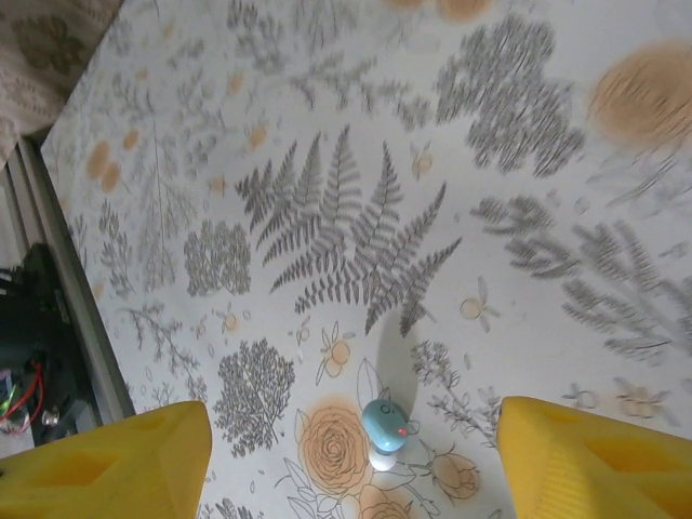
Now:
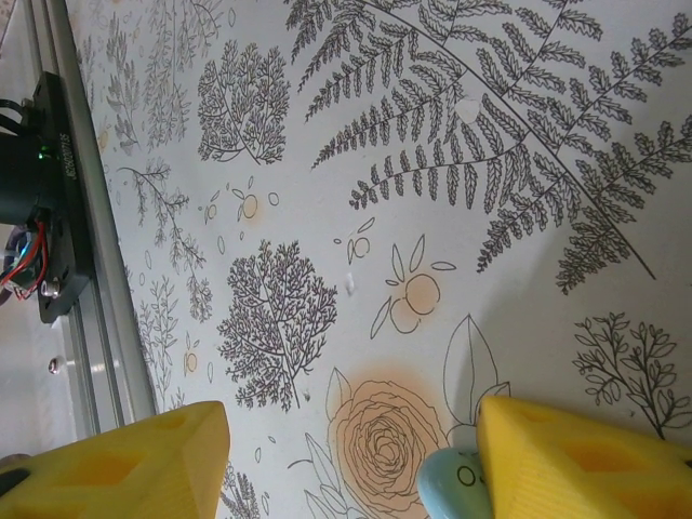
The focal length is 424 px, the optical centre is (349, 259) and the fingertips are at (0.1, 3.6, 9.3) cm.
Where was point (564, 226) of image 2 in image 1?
[399, 305]
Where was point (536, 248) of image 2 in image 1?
[389, 318]
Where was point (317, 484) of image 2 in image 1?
[295, 489]
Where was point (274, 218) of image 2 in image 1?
[248, 327]
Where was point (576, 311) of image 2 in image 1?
[410, 344]
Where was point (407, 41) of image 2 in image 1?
[315, 222]
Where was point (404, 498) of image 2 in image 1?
[347, 473]
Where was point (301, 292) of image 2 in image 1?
[271, 369]
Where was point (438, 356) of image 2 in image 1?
[353, 384]
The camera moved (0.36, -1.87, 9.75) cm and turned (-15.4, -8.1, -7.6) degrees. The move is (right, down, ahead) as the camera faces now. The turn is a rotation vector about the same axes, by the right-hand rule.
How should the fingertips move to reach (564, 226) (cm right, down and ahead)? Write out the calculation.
Match in image 1: (399, 305)
Lens distortion: small
With the camera's turn undone = (399, 305) rotated by (15.4, 8.1, 7.6) degrees = (463, 201)
Parallax in x = 463 - 564 = -101 px
Pixels from centre = 463 - 349 = 114 px
Depth = (focal length × move right - pixels from centre × move ahead) / parallax = (424 × 0.36 - 114 × 9.75) / (-101) = (152.64 - 1111.5) / (-101) = -958.86 / (-101) = 9.5 cm
Right of the camera = (x - centre x) × depth / focal length = (564 - 349) × 9.5 / 424 = 4.8 cm
Down from the camera = (y - centre y) × depth / focal length = (226 - 259) × 9.5 / 424 = -0.7 cm
From the fingertips = (right, down, depth) - fingertips = (4.8, -0.7, 9.5) - (0.1, 3.6, 9.3) = (4.7, -4.3, 0.2) cm
If I closed now, would that point be between the fingertips? no
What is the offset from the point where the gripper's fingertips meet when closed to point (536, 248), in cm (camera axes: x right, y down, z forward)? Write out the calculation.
Match in image 1: (389, 318)
Lens distortion: small
With the camera's turn undone = (389, 318) rotated by (15.4, 8.1, 7.6) degrees = (450, 212)
Parallax in x = 450 - 536 = -86 px
Pixels from centre = 450 - 349 = 101 px
Depth = (focal length × move right - pixels from centre × move ahead) / parallax = (424 × 0.36 - 101 × 9.75) / (-86) = (152.64 - 984.75) / (-86) = -832.11 / (-86) = 9.7 cm
Right of the camera = (x - centre x) × depth / focal length = (536 - 349) × 9.7 / 424 = 4.3 cm
Down from the camera = (y - centre y) × depth / focal length = (248 - 259) × 9.7 / 424 = -0.3 cm
From the fingertips = (right, down, depth) - fingertips = (4.3, -0.3, 9.7) - (0.1, 3.6, 9.3) = (4.2, -3.9, 0.4) cm
If I closed now, would that point be between the fingertips? no
